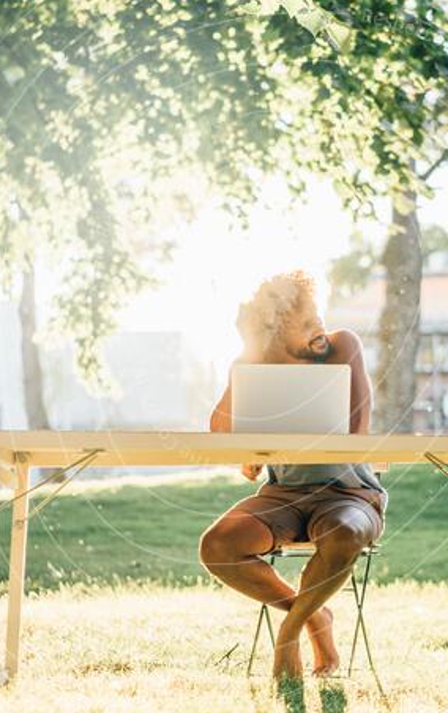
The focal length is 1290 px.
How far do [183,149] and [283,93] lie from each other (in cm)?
151

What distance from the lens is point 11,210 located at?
13.7 metres

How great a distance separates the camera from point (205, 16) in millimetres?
10837

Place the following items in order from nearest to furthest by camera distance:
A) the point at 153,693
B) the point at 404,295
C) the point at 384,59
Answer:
the point at 153,693, the point at 384,59, the point at 404,295

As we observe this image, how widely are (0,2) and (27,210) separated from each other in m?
2.77

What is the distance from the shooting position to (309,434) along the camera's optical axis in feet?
14.8

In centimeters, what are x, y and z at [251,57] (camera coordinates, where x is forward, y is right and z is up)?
(1131, 24, 263)

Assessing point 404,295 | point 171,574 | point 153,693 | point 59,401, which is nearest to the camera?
point 153,693

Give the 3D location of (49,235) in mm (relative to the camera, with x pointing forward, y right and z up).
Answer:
(14173, -1901, 1319)

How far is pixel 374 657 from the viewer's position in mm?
6634

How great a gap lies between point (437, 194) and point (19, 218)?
15.3ft

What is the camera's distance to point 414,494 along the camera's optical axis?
15.2 meters

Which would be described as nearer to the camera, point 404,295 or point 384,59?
point 384,59

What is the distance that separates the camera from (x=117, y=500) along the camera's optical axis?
15.5 metres

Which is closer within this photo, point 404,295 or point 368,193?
point 368,193

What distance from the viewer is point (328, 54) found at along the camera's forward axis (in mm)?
9479

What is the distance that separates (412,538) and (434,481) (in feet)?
8.45

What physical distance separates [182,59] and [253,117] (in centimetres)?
83

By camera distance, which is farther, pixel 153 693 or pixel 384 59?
pixel 384 59

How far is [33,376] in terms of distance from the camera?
1988cm

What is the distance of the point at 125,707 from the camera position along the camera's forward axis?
4958mm

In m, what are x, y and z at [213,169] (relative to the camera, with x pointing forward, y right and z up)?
(12.38, -0.10, 1.79)

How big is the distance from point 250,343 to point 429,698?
1.65 meters
